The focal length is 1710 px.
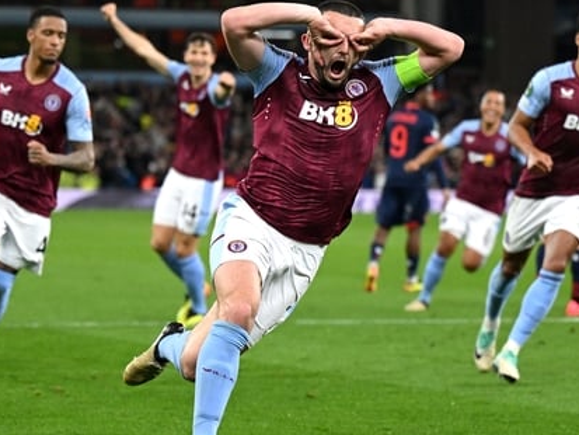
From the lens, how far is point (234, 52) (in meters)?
8.45

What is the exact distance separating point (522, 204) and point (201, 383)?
211 inches

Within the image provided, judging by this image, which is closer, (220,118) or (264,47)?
(264,47)

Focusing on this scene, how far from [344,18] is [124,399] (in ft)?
12.2

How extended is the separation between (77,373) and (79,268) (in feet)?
38.5

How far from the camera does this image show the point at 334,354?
13.7m

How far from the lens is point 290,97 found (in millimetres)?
8522

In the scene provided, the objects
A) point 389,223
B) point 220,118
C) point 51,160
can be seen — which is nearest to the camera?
point 51,160

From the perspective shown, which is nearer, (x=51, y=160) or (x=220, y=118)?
(x=51, y=160)

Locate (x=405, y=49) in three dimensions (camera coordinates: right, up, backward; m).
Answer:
(3.37, 4.86, -49.62)

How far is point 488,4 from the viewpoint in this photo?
51.4 meters

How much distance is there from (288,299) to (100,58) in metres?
46.0

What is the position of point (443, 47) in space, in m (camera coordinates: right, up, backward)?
(0.79, 0.87, -8.75)

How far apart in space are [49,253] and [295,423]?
56.9 feet

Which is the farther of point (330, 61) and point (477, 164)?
point (477, 164)

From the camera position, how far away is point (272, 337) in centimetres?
1489

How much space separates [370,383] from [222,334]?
4.05m

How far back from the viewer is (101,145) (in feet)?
159

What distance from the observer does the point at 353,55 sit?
830 centimetres

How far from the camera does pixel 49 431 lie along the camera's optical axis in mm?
9731

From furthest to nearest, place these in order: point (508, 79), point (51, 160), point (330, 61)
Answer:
point (508, 79), point (51, 160), point (330, 61)

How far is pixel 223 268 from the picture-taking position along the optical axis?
8292mm

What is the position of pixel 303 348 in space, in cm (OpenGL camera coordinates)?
(12, -108, -1412)
